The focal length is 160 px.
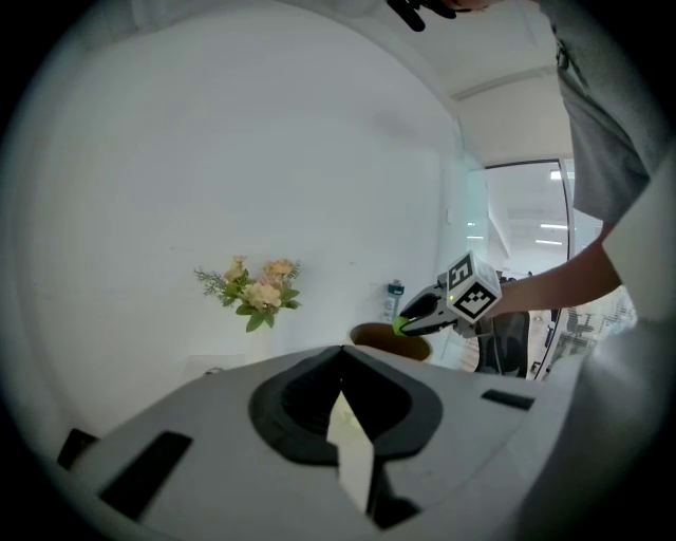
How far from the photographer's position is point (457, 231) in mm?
995

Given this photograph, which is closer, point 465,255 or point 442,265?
point 465,255

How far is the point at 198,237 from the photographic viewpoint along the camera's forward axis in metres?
0.33

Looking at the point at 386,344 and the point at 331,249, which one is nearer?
the point at 386,344

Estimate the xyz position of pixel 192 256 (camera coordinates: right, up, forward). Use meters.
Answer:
(-0.380, 0.034, 0.327)

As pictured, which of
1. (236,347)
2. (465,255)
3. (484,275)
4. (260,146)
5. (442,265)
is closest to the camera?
(484,275)

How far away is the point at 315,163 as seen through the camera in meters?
0.45

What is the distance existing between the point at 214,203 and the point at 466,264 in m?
0.56

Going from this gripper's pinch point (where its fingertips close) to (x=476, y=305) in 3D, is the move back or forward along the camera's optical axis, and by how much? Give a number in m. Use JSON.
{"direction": "forward", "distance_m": 0.078}

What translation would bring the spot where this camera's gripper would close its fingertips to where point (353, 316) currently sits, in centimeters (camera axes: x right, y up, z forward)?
(4.8, -13.2, 50.0)

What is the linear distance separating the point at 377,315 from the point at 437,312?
1.458 ft

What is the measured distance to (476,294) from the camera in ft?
0.60

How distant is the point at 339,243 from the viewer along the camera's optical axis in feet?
1.76

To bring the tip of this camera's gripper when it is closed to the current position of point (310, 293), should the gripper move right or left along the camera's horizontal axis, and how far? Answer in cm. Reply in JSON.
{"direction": "left", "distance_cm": 10.2}

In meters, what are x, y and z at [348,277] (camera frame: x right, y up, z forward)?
(0.033, -0.029, 0.572)

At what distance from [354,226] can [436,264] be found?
0.64 m

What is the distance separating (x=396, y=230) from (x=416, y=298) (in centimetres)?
42.0

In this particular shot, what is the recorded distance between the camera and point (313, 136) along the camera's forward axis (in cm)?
42.7

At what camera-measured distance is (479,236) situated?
1250 millimetres

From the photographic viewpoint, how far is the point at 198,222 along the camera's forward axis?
0.32 m

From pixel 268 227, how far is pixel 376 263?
41.8cm

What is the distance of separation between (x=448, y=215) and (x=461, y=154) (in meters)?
0.68

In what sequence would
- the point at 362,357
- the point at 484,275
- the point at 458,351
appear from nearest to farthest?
the point at 362,357 < the point at 484,275 < the point at 458,351

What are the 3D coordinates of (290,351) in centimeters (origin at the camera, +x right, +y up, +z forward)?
(-16.5, -28.3, 50.1)

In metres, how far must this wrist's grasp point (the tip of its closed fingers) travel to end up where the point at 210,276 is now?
0.29

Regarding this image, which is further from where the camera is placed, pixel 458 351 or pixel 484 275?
pixel 458 351

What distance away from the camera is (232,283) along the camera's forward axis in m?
0.28
